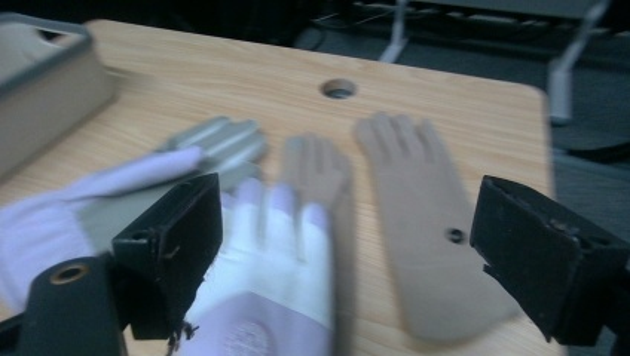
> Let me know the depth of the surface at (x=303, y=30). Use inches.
73.6 inches
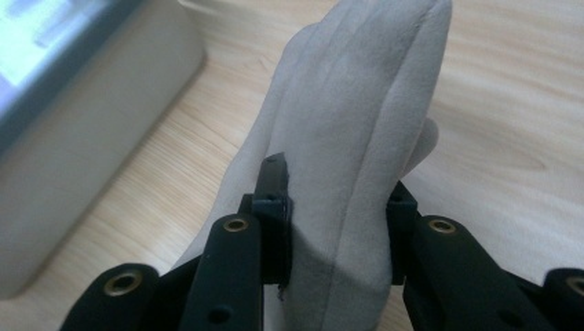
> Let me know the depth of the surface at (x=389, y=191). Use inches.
2.9 inches
